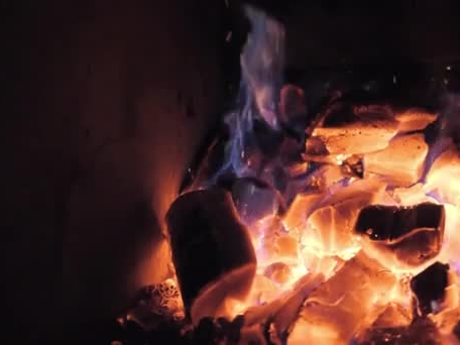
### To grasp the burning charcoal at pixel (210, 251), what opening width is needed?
6 cm.

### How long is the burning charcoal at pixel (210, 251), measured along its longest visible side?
9 cm.

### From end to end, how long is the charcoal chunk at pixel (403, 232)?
6 cm.

